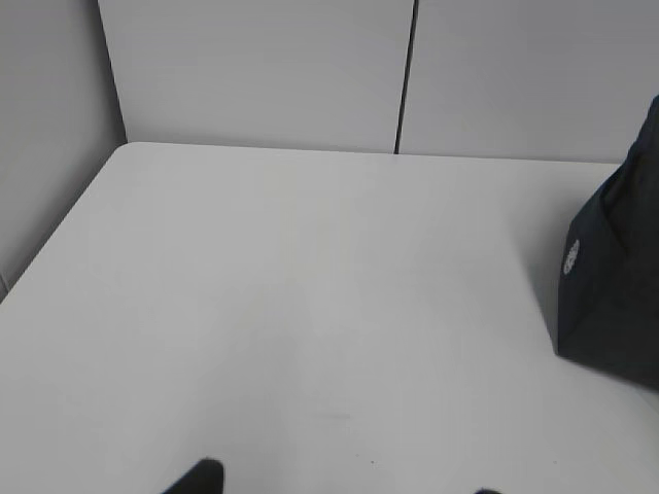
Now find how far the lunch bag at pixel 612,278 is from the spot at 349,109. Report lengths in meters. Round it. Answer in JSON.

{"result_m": 0.36}

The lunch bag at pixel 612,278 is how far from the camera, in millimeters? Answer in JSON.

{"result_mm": 350}

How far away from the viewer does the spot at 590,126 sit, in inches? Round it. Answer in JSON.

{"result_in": 24}

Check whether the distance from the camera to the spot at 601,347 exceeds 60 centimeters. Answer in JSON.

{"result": false}

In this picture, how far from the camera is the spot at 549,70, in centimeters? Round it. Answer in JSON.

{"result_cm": 58}

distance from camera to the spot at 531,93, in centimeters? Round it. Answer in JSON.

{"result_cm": 60}

